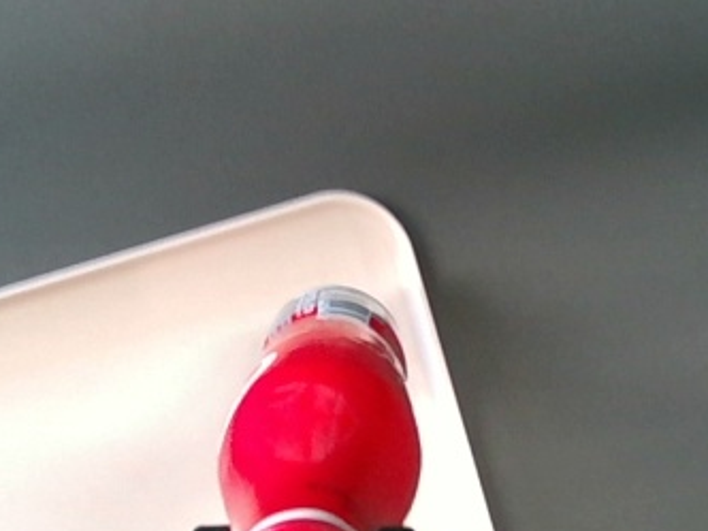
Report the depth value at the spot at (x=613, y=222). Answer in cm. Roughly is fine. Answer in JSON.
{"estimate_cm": 37}
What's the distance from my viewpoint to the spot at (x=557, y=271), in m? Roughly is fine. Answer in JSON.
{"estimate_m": 0.37}
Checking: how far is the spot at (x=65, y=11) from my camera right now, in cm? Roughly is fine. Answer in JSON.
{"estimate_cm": 38}
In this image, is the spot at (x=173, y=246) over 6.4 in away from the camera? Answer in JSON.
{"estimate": true}
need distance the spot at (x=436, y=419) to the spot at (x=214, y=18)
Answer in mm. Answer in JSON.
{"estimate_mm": 206}
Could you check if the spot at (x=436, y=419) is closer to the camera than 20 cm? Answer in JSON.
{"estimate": false}
